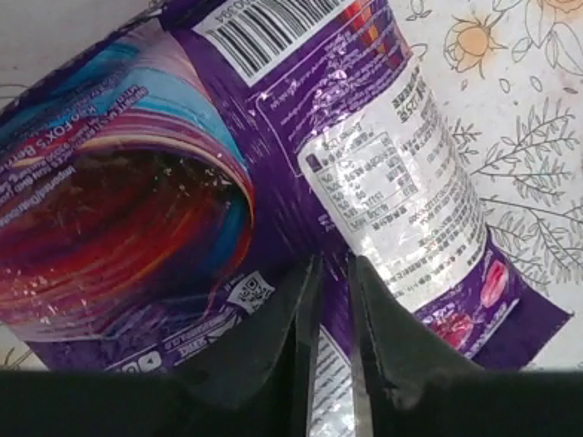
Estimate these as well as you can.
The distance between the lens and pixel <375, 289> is 0.117 meters.
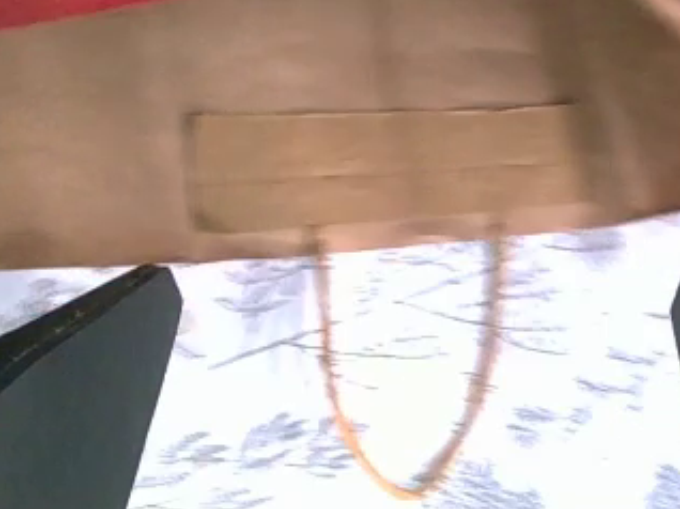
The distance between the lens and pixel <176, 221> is 0.278 meters.
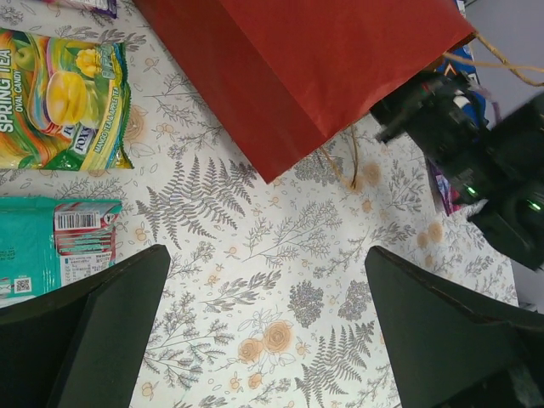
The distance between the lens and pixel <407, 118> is 0.344 meters.
